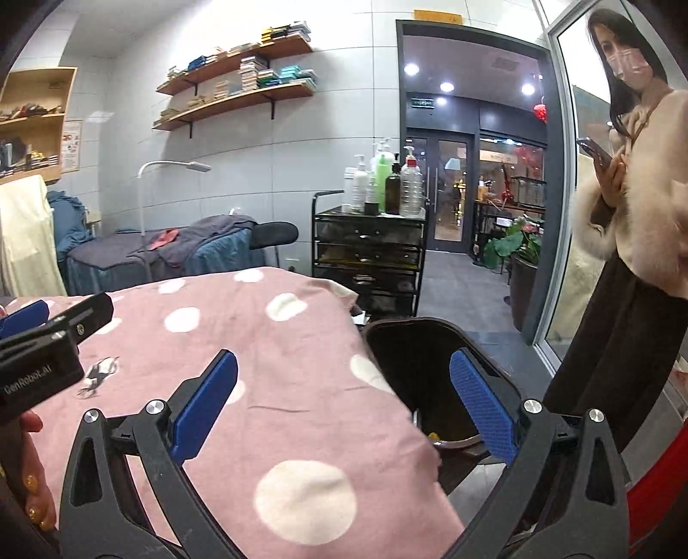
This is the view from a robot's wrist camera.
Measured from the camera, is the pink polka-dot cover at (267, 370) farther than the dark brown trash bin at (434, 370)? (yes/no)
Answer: No
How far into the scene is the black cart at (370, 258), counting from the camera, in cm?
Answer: 80.3cm
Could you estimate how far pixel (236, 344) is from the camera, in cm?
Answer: 37.2cm
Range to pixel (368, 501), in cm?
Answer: 13.5cm
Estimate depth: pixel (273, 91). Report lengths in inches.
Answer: 44.8in
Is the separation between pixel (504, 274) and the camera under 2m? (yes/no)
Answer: No
